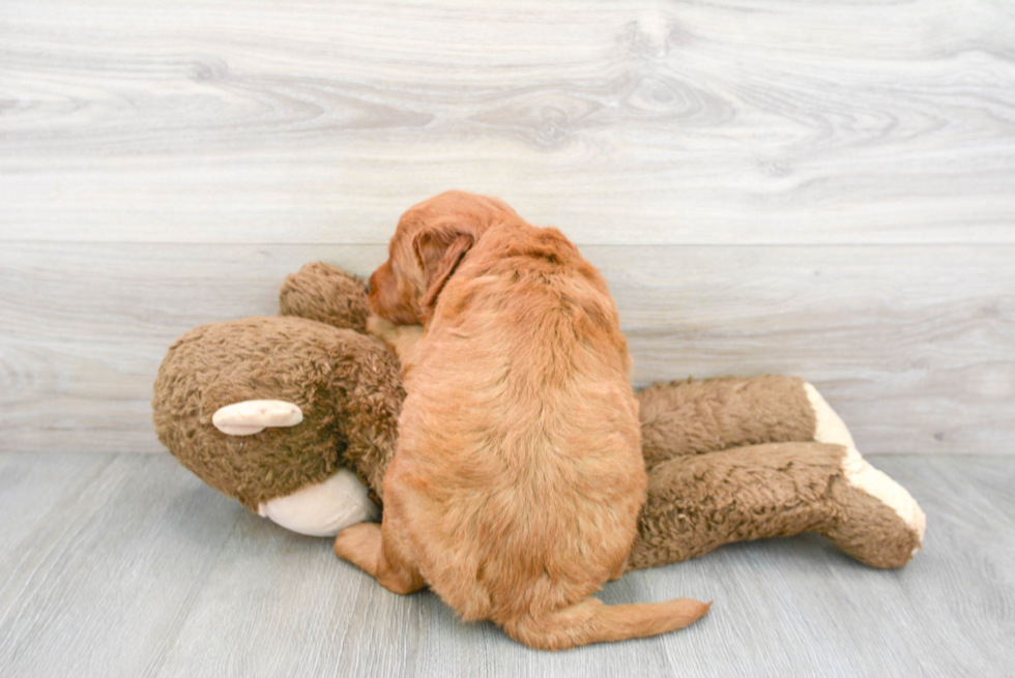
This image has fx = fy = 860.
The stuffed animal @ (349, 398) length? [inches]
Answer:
22.9 in.
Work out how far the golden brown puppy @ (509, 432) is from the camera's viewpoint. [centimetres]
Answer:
54.3 cm.
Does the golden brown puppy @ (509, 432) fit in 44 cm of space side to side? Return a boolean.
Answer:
True
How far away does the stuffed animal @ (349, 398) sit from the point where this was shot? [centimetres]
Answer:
64.6 cm.
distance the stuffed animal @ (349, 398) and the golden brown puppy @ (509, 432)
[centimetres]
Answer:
15.9 cm.
